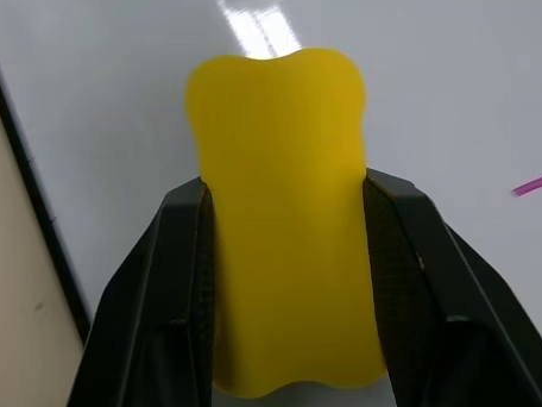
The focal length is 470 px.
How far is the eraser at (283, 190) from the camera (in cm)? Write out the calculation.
Real size ~ 6.0 cm
Edges: (271, 60), (301, 380)
Size in the image = sqrt((301 - 271)**2 + (380 - 60)**2) = 321 px
Distance = focal length * real size / size in the image = 470 * 6.0 / 321 = 8.8 cm
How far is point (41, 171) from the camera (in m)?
0.122
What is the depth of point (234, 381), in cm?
8.4
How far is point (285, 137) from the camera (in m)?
0.091
